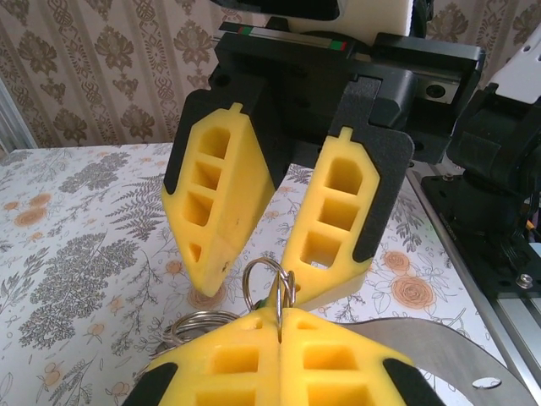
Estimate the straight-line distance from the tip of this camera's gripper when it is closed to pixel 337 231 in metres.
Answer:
0.032

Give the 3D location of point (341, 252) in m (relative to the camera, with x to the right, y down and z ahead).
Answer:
(0.020, 0.015, 0.098)

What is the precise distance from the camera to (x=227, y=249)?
0.407ft

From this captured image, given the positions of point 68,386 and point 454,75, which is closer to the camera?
point 454,75

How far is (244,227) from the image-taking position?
0.134m

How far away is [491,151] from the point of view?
29.2 cm

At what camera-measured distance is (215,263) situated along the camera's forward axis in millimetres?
117

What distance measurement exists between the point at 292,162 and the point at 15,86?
0.703 metres

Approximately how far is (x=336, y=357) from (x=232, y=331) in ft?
0.079

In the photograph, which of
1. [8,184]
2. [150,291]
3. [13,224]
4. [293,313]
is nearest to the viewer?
[293,313]

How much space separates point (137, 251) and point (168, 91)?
0.352m

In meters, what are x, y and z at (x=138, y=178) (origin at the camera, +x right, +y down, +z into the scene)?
(-0.214, -0.040, 0.520)

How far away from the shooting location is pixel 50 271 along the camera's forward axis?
36.8cm

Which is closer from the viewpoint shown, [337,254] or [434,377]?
[337,254]

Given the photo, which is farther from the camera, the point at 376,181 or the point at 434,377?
the point at 434,377

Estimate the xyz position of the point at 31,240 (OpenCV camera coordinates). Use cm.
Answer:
(-30.7, 4.7, 41.3)

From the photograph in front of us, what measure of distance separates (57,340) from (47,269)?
10.7cm

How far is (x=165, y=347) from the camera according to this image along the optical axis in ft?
0.946

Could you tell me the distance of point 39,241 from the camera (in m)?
0.412

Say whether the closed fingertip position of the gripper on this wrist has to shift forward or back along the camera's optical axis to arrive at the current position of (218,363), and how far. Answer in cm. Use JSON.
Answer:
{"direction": "back", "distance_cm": 2.1}

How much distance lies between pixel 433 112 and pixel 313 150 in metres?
0.052

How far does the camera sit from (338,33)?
11.8 centimetres

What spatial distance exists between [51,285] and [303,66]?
374 mm

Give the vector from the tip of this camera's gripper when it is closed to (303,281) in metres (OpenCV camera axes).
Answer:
(0.007, -0.011, 0.007)

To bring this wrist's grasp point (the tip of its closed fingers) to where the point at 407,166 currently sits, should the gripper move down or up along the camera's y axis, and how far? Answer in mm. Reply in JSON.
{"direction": "up", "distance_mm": 45}

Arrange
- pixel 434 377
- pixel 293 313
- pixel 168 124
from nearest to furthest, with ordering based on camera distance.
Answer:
pixel 293 313
pixel 434 377
pixel 168 124

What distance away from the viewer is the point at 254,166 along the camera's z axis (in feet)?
0.412
